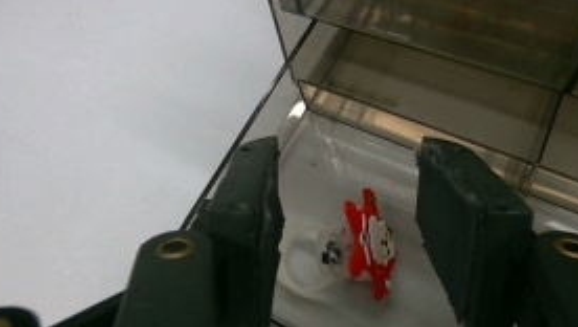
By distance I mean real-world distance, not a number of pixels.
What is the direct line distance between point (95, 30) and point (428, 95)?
~14.7 centimeters.
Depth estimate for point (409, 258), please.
~13.1 centimeters.
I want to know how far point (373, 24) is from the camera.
~11.8 centimeters.
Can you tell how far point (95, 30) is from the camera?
~20.2 centimeters.
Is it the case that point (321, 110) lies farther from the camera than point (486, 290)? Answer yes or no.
Yes.
